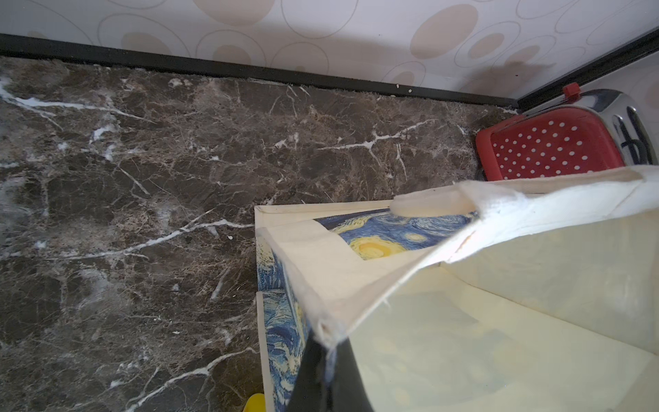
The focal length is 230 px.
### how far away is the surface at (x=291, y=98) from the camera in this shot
377 millimeters

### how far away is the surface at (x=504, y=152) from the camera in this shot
472 millimeters

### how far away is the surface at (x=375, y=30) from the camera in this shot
360 millimeters

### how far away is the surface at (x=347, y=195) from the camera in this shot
392 millimeters

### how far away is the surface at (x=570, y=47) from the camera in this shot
466 millimeters

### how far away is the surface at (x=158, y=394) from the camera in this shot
267 millimeters

